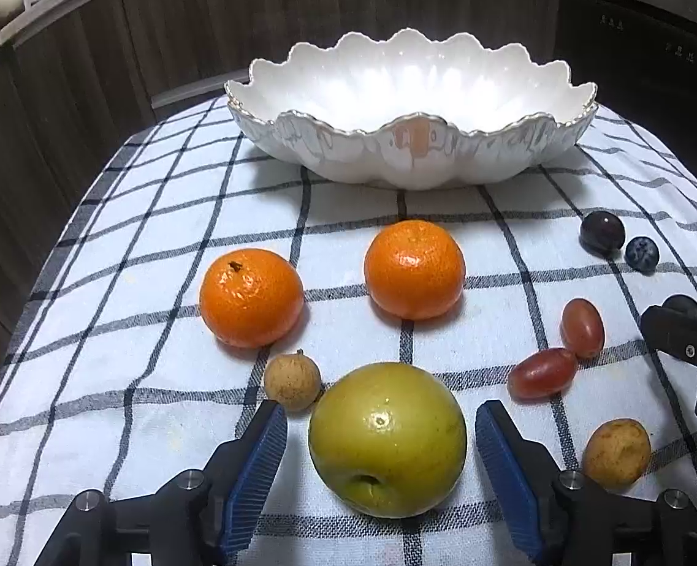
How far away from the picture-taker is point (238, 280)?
0.15 m

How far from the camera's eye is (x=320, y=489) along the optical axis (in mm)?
118

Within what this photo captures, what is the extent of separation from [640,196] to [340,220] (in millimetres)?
226

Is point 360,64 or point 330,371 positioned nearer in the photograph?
point 330,371

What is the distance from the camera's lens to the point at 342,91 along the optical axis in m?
0.35

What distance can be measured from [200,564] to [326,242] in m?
0.18

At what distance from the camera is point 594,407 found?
124mm

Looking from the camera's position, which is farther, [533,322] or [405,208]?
[405,208]

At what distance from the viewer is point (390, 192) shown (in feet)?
0.79

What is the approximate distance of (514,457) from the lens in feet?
0.26

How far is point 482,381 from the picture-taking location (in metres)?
0.14

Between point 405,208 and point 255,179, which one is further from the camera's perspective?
point 255,179

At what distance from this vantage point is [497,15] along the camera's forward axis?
2.240 ft

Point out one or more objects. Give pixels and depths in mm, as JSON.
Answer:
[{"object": "green apple", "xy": [385, 439], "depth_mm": 87}, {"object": "white scalloped bowl", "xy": [410, 151], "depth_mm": 179}, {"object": "checked cloth", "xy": [140, 445], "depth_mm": 134}, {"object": "black appliance door", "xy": [661, 78], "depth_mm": 415}]

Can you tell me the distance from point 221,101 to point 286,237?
31.1 centimetres

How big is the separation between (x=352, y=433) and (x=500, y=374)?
8.1 centimetres

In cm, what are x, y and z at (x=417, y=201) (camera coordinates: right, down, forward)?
(4.3, -5.2, 23.3)

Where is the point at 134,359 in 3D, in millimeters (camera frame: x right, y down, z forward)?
(-109, 37, 166)
